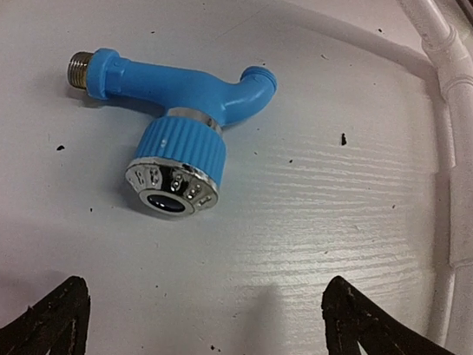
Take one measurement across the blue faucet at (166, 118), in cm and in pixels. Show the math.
True size ≈ 6.8 cm
Edges: (156, 210), (173, 67)
Apparent size = sqrt((173 - 156)^2 + (210 - 67)^2) = 144 px
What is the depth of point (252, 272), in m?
0.124
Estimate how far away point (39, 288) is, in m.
0.112
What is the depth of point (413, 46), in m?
0.203
